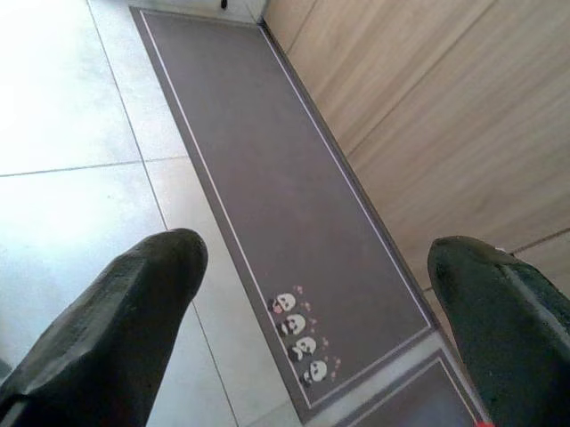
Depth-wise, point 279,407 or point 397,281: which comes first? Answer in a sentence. Point 279,407 is closer.
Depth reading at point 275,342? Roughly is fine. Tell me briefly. Looks like 77cm.
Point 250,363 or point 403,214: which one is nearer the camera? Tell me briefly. Closer: point 250,363
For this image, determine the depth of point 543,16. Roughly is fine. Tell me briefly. 68cm from the camera.
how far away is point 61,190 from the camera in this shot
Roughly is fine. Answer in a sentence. I'd say 75cm.
